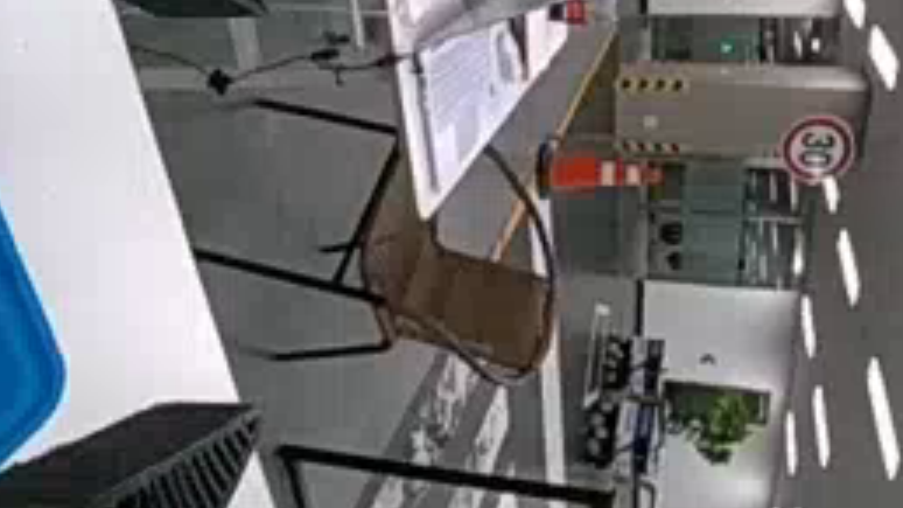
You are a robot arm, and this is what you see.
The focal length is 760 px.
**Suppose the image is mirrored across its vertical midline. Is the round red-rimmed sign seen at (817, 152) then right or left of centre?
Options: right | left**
left

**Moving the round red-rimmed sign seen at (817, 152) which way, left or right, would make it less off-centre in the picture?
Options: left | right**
left

